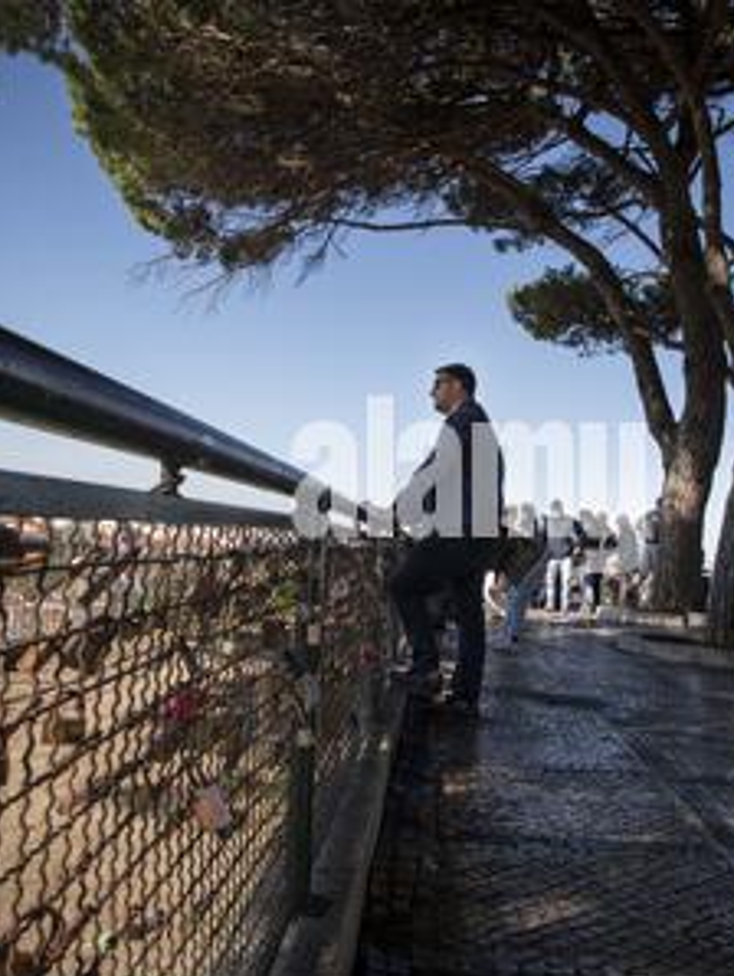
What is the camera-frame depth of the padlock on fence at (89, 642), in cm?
158.2
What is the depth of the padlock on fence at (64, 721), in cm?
153.7
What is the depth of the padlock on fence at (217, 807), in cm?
221.5
